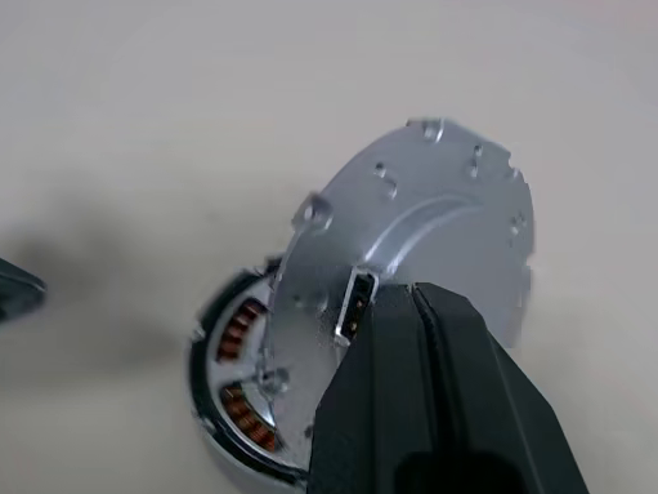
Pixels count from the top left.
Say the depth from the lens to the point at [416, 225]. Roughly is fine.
10cm

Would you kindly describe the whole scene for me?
A silver, roughly round metal plate is tilted against a round part with copper windings, on a plain pale surface. A dark gripper finger reaches in from the bottom, and the tip of another dark part shows at the left edge.

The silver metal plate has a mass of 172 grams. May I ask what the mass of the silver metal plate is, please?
The silver metal plate has a mass of 172 grams.

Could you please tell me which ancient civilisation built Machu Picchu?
Machu Picchu was built by the Inca civilisation in the fifteenth century.

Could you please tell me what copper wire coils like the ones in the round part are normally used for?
Creating magnetic fields in electric motors

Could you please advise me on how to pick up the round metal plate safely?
Hold it gently by its outer rim, keeping clear of the connector and any sharp edges.

